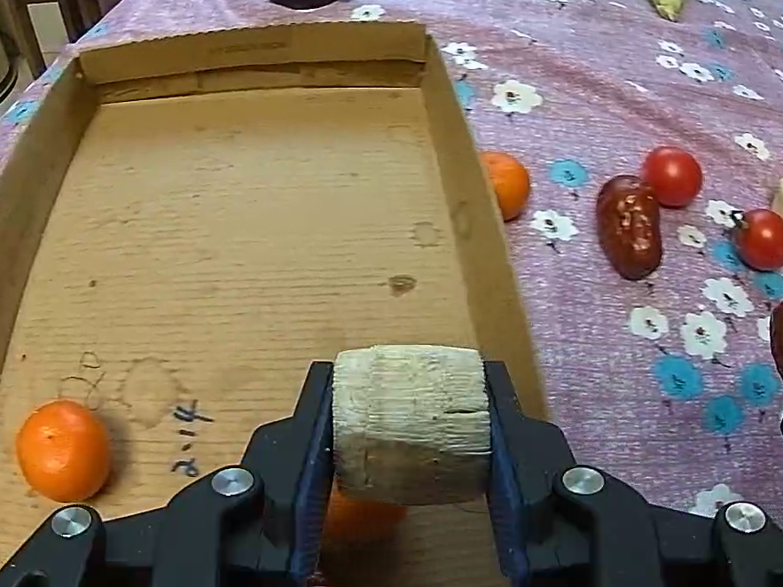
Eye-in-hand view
Query: If air were blown at the cardboard tray near column 203, row 217 from the outside inward toward the photo's middle, which way would the cardboard tray near column 203, row 217 be pushed, right or left?
A) right
B) left
Result: A) right
Query: As a diptych made by cutting this image in two, which panel omits the part of the cardboard tray near column 203, row 217, right or left?
A) left
B) right
Result: B) right
